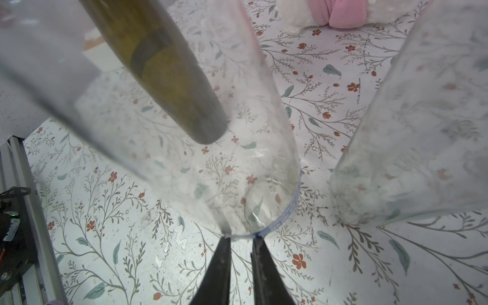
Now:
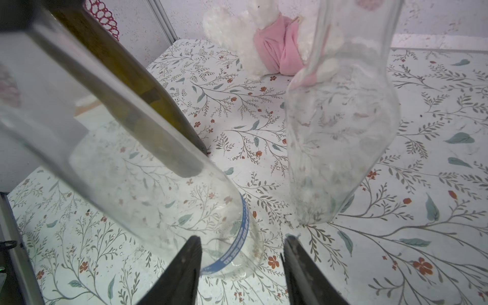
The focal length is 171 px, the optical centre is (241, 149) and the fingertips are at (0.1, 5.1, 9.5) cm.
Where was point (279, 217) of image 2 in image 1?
[311, 209]
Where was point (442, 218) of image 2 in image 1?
out of view
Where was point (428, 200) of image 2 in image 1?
out of view
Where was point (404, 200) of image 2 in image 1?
out of view
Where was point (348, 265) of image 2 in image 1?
[400, 285]
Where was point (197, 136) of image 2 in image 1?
[215, 97]
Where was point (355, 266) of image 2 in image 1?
[411, 289]
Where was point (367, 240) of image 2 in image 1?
[432, 259]
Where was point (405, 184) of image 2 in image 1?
out of view
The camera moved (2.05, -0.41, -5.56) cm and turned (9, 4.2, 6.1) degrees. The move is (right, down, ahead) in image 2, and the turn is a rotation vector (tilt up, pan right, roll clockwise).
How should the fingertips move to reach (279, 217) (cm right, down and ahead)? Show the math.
In image 1: (311, 209)
Lens distortion: small
Corrected for the turn = (311, 209) rotated by (-9, -4.2, -6.1) degrees = (308, 231)
Shift in x = 308 − 279 = 29 px
Pixels from centre = 308 − 241 = 67 px
Depth = (focal length × move right − pixels from centre × move ahead) / shift = (171 × 2.05 − 67 × (-5.56)) / 29 = (350.55 − (-372.52)) / 29 = 723.07 / 29 = 24.9 cm
Right of the camera ≈ 5.6 cm
Down from the camera ≈ 9.3 cm
From the fingertips = (right, down, depth) − fingertips = (5.6, 9.3, 24.9) − (0.1, 5.1, 9.5) = (5.5, 4.2, 15.4) cm
Between the fingers? no
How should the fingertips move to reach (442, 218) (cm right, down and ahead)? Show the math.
In image 1: out of view, so can't triangulate
Depth ≈ 20.6 cm
Right of the camera ≈ 24.3 cm
Down from the camera ≈ 7.9 cm
From the fingertips = (right, down, depth) − fingertips = (24.3, 7.9, 20.6) − (0.1, 5.1, 9.5) = (24.2, 2.8, 11.1) cm
Between the fingers? no
